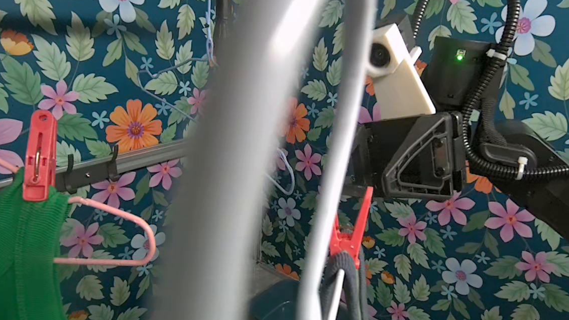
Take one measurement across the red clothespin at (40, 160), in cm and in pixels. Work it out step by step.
True size ~ 5.7 cm
Edges: (36, 201), (46, 111)
Size in pixels = sqrt((46 - 36)**2 + (201 - 111)**2) = 91 px
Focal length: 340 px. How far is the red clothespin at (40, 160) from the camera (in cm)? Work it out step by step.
Depth = focal length * true size / size in pixels = 340 * 5.7 / 91 = 21.3 cm
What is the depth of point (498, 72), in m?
0.335
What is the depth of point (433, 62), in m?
0.346
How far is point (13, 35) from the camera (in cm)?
50.9
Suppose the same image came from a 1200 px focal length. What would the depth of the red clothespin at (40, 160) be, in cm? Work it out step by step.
Depth = focal length * true size / size in pixels = 1200 * 5.7 / 91 = 75.2 cm
